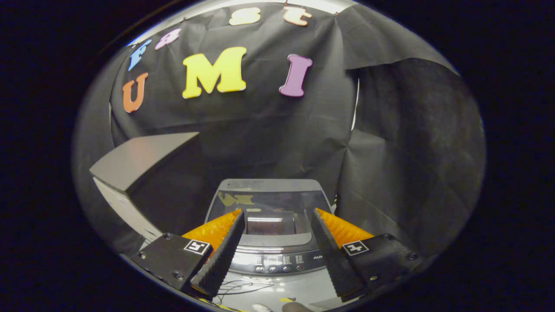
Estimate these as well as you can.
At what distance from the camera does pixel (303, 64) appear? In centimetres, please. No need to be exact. 57 cm.
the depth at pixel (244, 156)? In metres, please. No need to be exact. 0.82 m.
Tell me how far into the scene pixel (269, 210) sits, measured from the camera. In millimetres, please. 433 mm.
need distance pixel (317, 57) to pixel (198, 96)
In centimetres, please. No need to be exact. 68 cm.
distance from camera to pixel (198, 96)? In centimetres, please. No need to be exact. 56 cm.
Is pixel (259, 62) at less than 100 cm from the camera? Yes.
